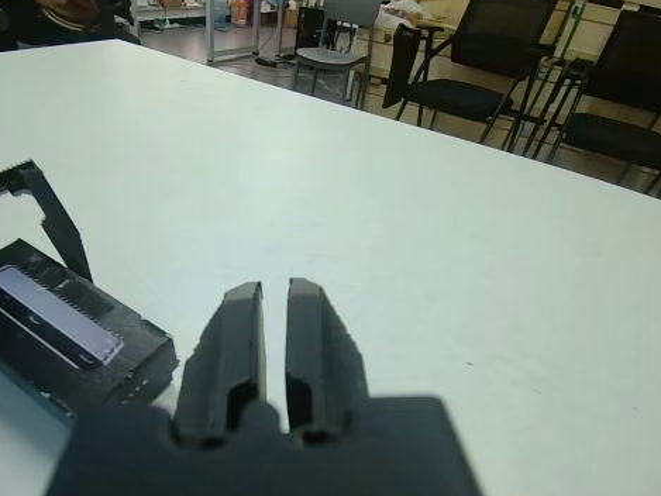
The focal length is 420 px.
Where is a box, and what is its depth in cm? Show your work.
Position in the image: (82, 352)
Edges: (17, 382), (86, 281)
Size in the image = √((86 - 17)² + (382 - 281)²) = 122 px
True size ≈ 5.7 cm
Depth = focal length × true size / size in the image = 420 × 5.7 / 122 = 19.6 cm
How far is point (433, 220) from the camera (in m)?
0.40
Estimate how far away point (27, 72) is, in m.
0.65
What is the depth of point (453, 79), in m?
2.19
